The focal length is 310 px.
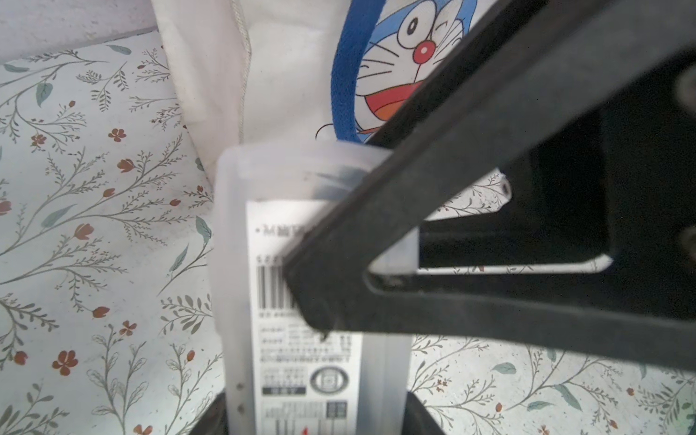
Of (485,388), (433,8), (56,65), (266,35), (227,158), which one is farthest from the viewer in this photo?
(56,65)

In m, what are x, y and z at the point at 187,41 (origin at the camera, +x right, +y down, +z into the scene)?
(-0.128, -0.131, 0.246)

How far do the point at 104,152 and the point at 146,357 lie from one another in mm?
198

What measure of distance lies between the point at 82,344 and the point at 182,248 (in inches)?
3.93

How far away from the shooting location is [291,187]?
0.063m

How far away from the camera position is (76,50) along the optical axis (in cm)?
34.7

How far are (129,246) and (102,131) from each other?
0.427ft

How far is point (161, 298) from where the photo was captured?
255 millimetres

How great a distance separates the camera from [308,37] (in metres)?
0.174

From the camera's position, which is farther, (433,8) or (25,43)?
(25,43)

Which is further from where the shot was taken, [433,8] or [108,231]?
[108,231]

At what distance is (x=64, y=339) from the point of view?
22.3 cm

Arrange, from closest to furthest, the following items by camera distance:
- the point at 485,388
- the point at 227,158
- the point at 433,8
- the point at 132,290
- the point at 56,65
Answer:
the point at 227,158, the point at 433,8, the point at 132,290, the point at 485,388, the point at 56,65

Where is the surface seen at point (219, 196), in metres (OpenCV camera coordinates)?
(-0.026, -0.004, 0.062)

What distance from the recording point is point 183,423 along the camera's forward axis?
0.220 meters

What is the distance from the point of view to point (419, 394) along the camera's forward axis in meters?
0.272

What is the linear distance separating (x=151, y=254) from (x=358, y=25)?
0.795 feet

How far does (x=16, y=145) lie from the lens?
0.281m

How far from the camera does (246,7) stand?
0.486 feet

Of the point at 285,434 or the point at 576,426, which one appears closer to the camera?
the point at 285,434

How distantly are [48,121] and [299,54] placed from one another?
0.989 feet

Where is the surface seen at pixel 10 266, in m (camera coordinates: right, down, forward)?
(-0.278, 0.038, 0.235)

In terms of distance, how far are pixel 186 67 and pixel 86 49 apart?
195mm
